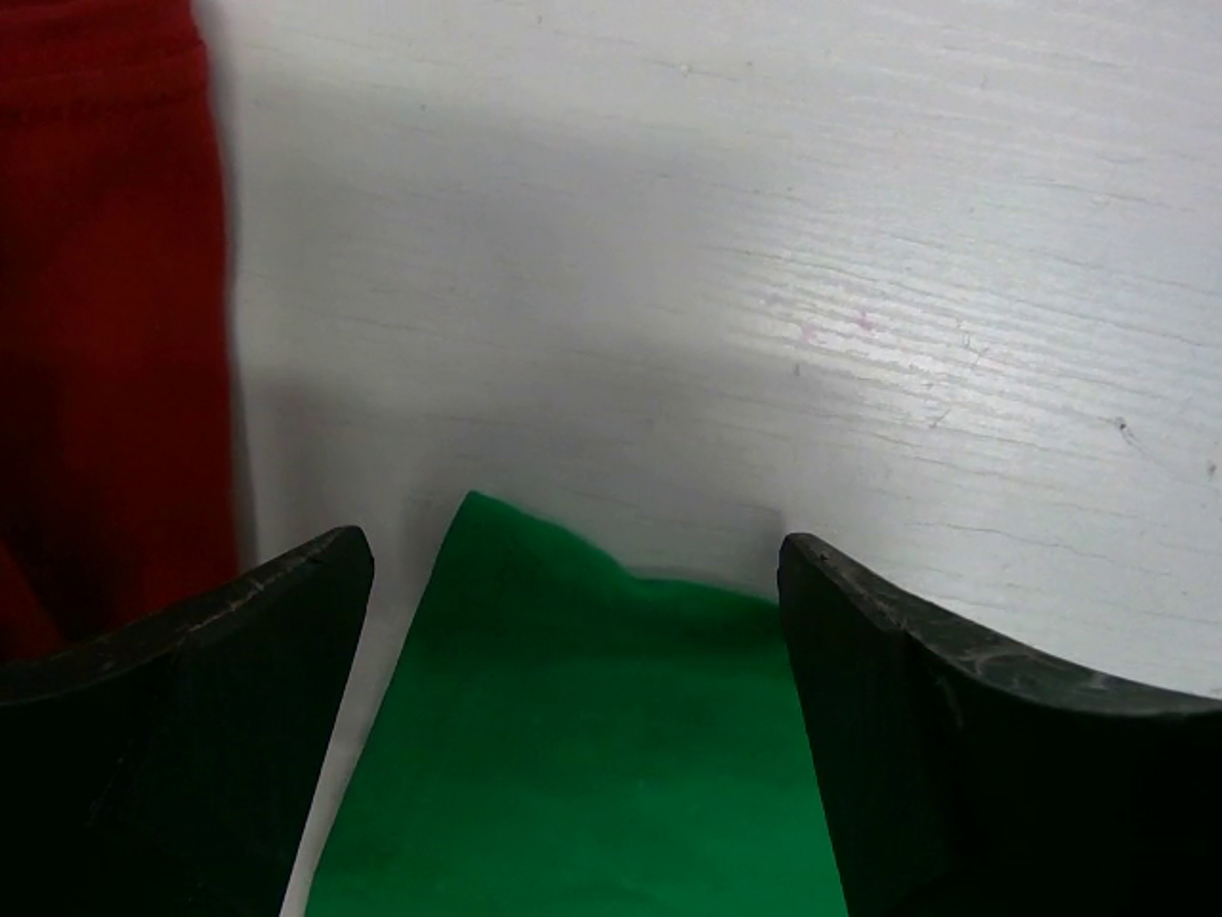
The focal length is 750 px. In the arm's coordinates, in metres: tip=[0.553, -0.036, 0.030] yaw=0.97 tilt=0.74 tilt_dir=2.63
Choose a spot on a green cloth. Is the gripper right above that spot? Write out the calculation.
Green cloth: at (587, 746)
Where the gripper would land: (575, 537)
Offset right in the image ~ 0.002 m
Offset up in the image ~ -0.049 m
Image right, in the arm's axes = (cos(yaw), sin(yaw)) = (cos(0.97), sin(0.97)) = (0.565, 0.825)
Image up, in the arm's axes = (-sin(yaw), cos(yaw)) = (-0.825, 0.565)
Move = offset right * image right + offset up * image up = 0.002 * (0.565, 0.825) + (-0.049) * (-0.825, 0.565) = (0.042, -0.026) m
Target = tip + move = (0.553, -0.036) + (0.042, -0.026) = (0.595, -0.062) m
Distance to move = sqrt(0.042**2 + (-0.026)**2) = 0.049 m
Lined up (within 0.02 m)? 0.049 >= 0.02, so no
